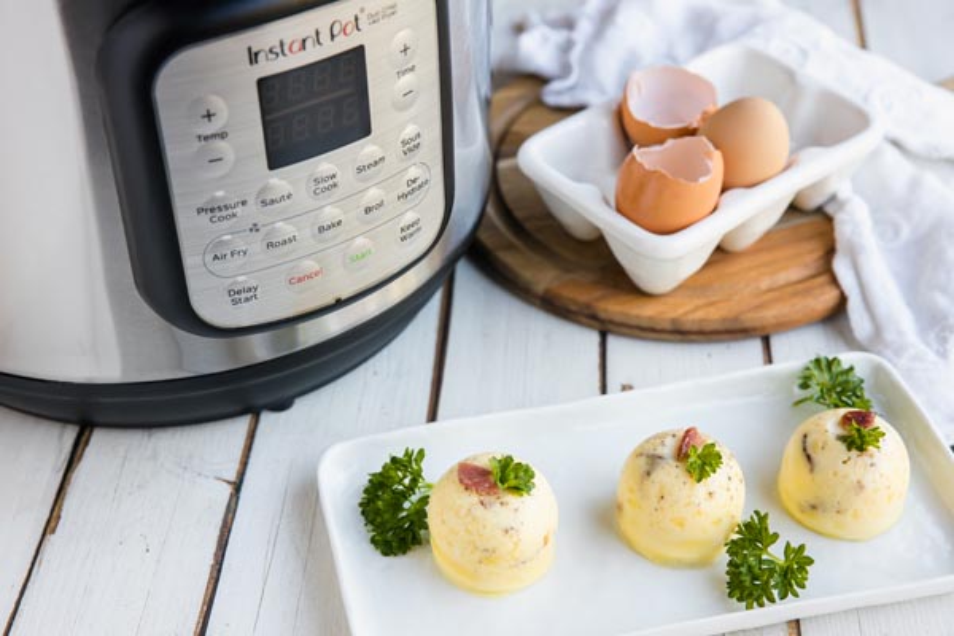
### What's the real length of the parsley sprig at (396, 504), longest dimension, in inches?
Maybe 1.6 inches.

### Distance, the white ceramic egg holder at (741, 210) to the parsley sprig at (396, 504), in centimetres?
Best guess: 20.2 centimetres.

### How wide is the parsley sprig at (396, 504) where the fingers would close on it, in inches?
1.0 inches wide.

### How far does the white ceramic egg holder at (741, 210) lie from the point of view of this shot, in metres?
Close to 0.808 metres.

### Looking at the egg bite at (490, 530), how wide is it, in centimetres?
Around 5.1 centimetres across.

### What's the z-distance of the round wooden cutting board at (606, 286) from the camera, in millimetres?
Estimated at 839 millimetres.

